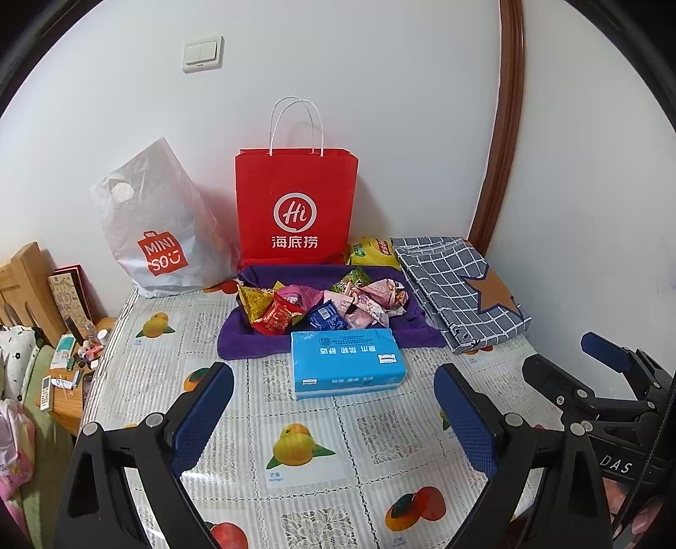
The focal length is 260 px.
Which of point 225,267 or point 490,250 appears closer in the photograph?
point 225,267

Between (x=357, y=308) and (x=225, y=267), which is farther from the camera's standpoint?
(x=225, y=267)

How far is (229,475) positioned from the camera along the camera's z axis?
9.49 inches

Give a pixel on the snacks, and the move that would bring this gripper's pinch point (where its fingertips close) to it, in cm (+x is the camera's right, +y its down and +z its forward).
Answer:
(324, 309), offset (-1.5, -0.7, 31.8)

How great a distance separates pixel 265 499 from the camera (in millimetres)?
225

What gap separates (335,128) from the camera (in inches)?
19.94

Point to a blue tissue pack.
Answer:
(347, 363)

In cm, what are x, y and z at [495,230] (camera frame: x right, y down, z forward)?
(51.2, -19.8, 68.6)

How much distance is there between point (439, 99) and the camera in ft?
1.595

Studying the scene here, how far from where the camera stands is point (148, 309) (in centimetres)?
44.4

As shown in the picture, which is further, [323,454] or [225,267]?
[225,267]

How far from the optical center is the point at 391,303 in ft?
1.533

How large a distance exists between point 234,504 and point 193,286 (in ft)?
1.390

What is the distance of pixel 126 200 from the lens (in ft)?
1.019

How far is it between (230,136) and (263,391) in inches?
20.32

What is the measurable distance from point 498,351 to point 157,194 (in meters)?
0.700

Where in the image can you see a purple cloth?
(249, 344)

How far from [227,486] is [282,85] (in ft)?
2.314

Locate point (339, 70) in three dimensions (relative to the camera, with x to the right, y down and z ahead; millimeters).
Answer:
(14, -491, 416)

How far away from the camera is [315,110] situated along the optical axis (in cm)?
47.1
